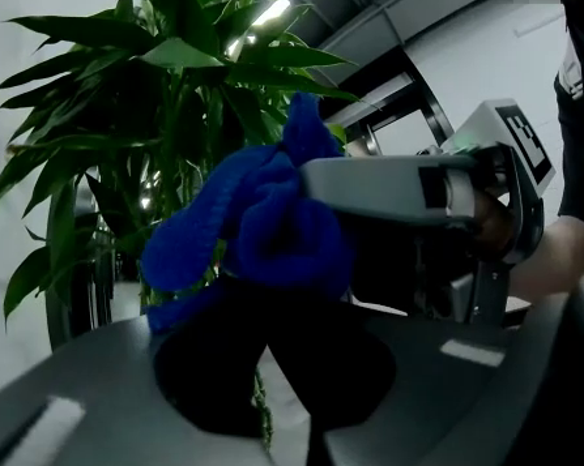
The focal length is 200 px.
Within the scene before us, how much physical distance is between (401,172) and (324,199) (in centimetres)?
4.6

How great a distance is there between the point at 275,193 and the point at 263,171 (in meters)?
0.015

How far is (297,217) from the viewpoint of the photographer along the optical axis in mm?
103

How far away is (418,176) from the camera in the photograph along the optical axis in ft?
0.333

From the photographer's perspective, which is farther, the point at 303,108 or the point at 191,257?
the point at 303,108

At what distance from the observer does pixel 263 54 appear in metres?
0.239

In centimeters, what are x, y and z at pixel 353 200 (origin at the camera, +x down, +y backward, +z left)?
(-1.7, -10.4, -3.3)

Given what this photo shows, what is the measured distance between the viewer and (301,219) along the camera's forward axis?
10.2 cm

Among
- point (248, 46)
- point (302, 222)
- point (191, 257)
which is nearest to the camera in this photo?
point (191, 257)

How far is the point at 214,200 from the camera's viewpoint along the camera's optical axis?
0.292 feet

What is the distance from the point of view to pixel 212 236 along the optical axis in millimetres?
84

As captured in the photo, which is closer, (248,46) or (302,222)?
(302,222)

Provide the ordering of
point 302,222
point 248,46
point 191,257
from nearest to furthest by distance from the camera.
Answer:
point 191,257, point 302,222, point 248,46

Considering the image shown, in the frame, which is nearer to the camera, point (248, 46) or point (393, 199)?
point (393, 199)

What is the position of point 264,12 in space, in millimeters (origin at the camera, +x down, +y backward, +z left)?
(-354, -194, 32)

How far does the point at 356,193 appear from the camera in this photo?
104mm

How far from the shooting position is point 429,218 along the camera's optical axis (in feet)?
0.337

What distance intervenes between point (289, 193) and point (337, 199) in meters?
0.027

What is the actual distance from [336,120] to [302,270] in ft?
10.355

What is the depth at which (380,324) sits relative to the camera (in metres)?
0.062

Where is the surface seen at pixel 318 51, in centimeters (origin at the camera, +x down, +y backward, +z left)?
(-27.7, -22.7, -5.1)
